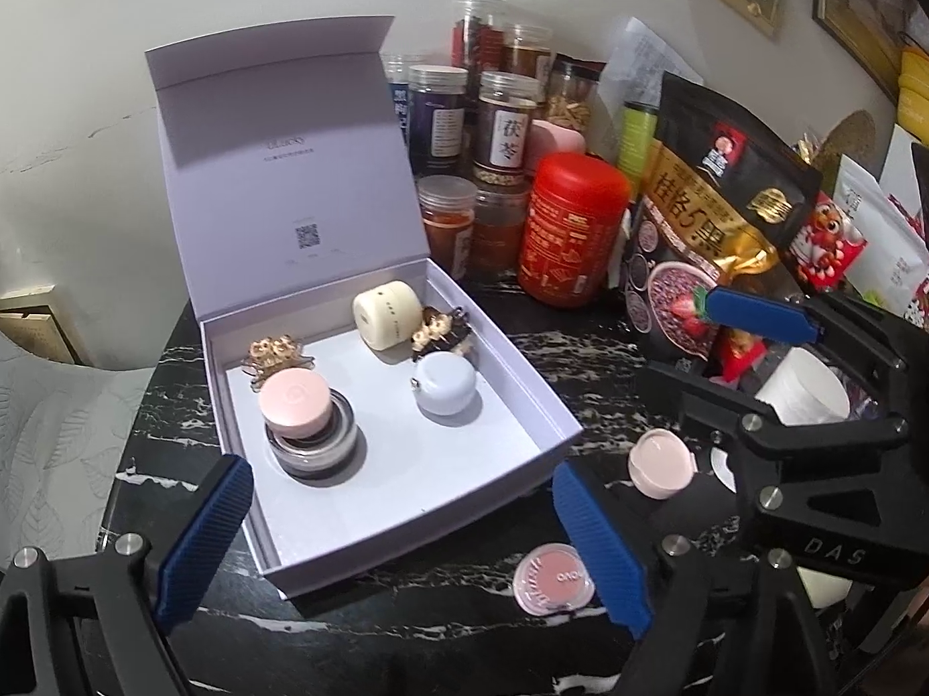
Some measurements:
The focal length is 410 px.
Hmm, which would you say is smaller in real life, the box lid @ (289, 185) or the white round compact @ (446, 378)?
the white round compact

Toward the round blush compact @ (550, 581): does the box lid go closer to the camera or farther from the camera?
closer

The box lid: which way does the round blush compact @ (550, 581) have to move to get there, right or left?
left

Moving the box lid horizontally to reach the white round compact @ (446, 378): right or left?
right

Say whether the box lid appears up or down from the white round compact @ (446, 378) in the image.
up

